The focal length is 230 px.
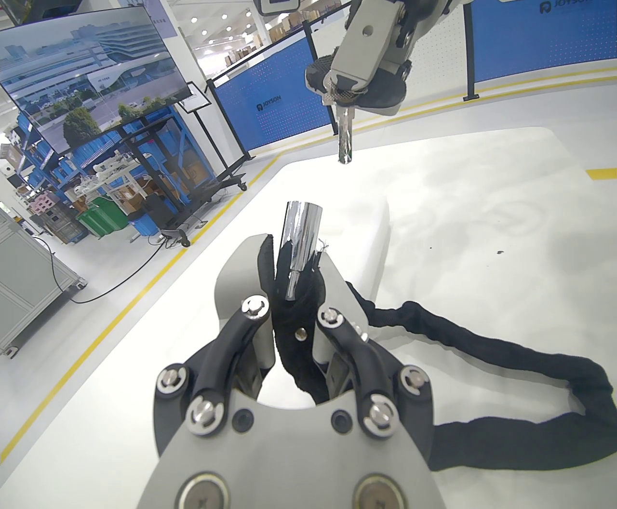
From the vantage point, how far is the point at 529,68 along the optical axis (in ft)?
6.077

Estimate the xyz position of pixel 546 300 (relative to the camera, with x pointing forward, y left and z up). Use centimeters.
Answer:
(18.9, -22.3, -3.7)

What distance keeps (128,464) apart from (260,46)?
3760mm

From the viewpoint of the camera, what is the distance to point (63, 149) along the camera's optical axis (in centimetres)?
153.1

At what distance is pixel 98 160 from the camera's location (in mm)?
2861

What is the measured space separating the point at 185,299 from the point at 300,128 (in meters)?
3.326

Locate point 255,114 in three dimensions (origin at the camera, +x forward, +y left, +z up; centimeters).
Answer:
(323.1, 57.1, 204.9)

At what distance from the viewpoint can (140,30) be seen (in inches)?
73.46

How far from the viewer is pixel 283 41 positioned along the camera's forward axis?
2.486 m

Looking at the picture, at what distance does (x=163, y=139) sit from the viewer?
2569 mm

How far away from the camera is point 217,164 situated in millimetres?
3347

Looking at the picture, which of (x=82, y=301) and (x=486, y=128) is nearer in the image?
(x=486, y=128)

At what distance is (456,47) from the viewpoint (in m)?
1.980

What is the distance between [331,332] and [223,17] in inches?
165.82

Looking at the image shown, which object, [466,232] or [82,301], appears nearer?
[466,232]

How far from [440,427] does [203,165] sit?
354.5cm

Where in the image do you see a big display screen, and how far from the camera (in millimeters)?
(90, 82), 1614 millimeters

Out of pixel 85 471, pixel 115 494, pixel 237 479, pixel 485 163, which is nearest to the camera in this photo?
pixel 237 479
